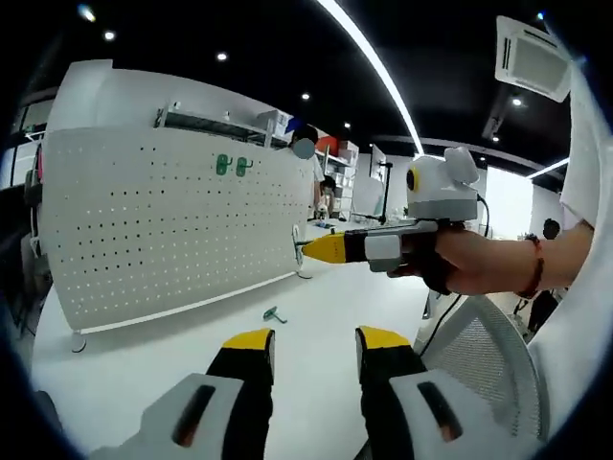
further back: pixel x=154, y=138 or pixel x=374, y=269: Pixel x=154, y=138.
camera-to-pixel x=176, y=273 distance: 0.346 m.
distance pixel x=234, y=255 to pixel x=154, y=138: 0.321 m.
pixel x=364, y=169–pixel x=374, y=269 distance: 5.907 m.
sensor-to-pixel x=457, y=344 distance: 0.243 m.
pixel x=457, y=344 ↔ pixel x=301, y=215 distance: 0.547 m.
camera depth of pixel x=364, y=169: 5.561 m.
